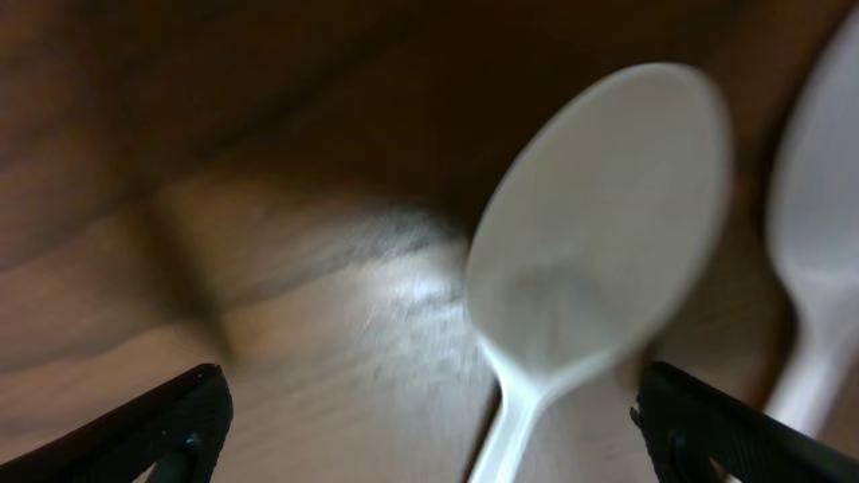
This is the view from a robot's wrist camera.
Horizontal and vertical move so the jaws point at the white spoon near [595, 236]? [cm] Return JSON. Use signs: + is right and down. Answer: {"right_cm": 3.0, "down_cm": -3.9}
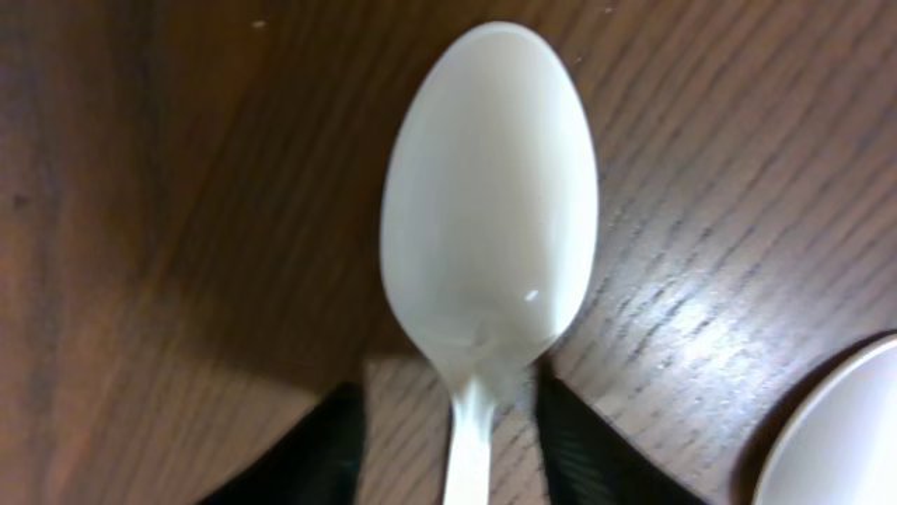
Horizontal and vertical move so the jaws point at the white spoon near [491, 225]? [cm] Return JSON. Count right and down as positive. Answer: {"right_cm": 0.9, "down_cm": -4.1}
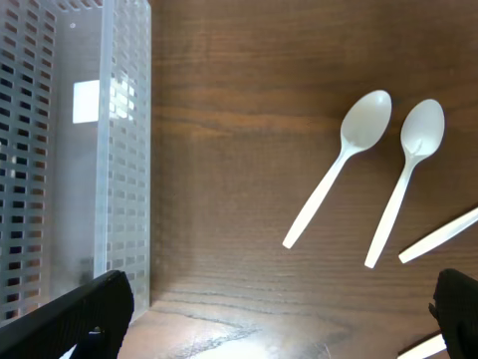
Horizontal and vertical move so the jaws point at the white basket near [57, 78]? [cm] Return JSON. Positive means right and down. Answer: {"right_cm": -23.4, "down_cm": -2.7}
